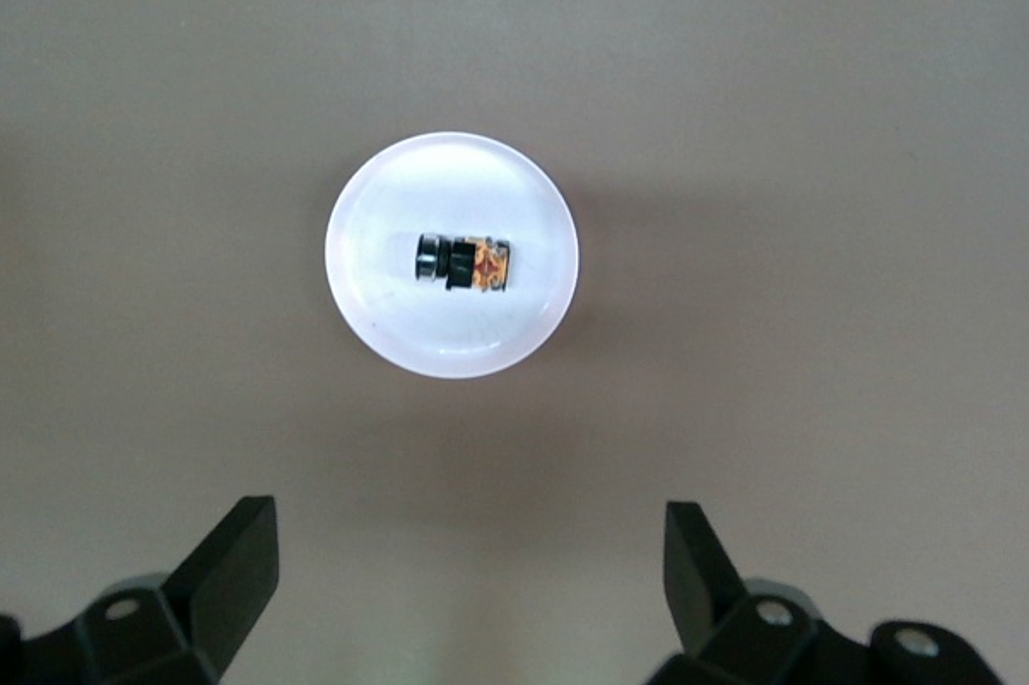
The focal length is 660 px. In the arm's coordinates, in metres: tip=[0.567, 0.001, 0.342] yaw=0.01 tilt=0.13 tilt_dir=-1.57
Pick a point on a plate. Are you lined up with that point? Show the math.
Plate: pixel (450, 185)
Going straight down, the gripper lands at: (501, 252)
Offset right in the picture: about -0.037 m
Offset up in the picture: about 0.046 m
Picture right, in the arm's axes = (cos(yaw), sin(yaw)) = (cos(0.01), sin(0.01)) = (1.000, 0.010)
Picture up, in the arm's axes = (-sin(yaw), cos(yaw)) = (-0.010, 1.000)
Move = offset right * picture right + offset up * picture up = -0.037 * (1.000, 0.010) + 0.046 * (-0.010, 1.000) = (-0.037, 0.046) m
Target = tip + move = (0.567, 0.001) + (-0.037, 0.046) = (0.530, 0.047) m
Length of the move = sqrt((-0.037)^2 + 0.046^2) = 0.059 m
Lined up (within 0.02 m)? 0.059 >= 0.02, so no
